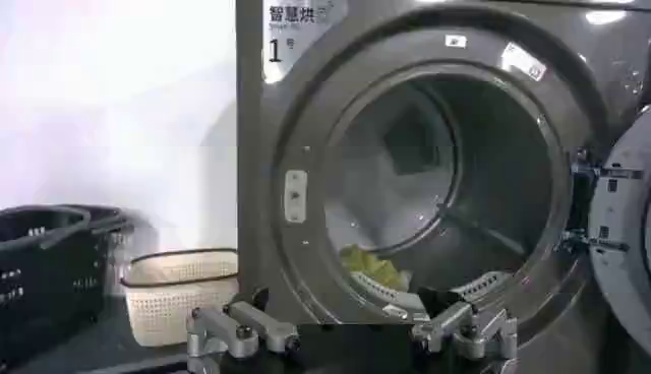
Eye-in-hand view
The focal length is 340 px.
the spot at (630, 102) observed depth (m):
0.216
